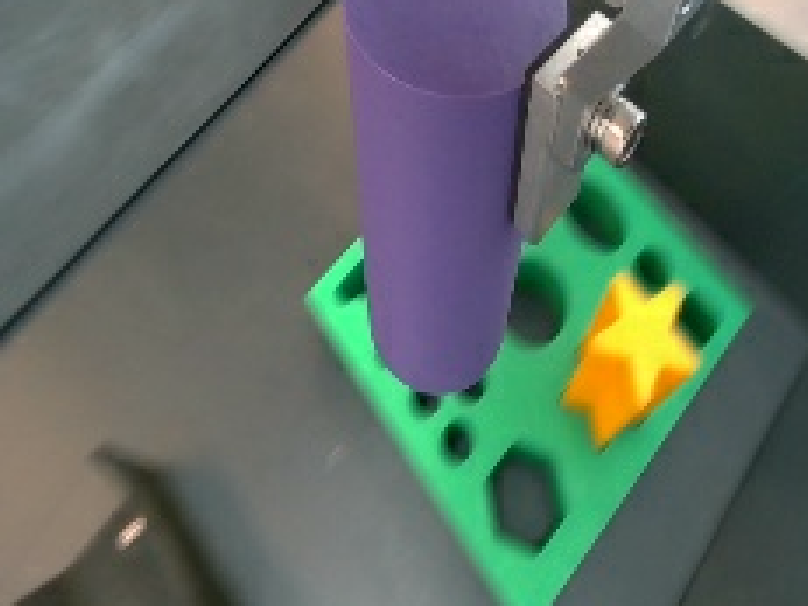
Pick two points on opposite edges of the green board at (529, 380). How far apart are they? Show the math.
Real span ≈ 24.3 cm
Edge pixels: (406, 461), (708, 264)
Span in the image = √((708 − 406)² + (461 − 264)²) = 361 px
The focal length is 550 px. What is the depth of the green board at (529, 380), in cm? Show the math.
Depth = focal length × real span / span in the image = 550 × 24.3 / 361 = 37.0 cm
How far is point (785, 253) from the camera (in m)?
0.416
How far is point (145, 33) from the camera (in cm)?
48.9
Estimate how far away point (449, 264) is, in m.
0.144
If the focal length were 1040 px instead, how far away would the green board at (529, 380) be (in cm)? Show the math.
Depth = focal length × real span / span in the image = 1040 × 24.3 / 361 = 70.0 cm
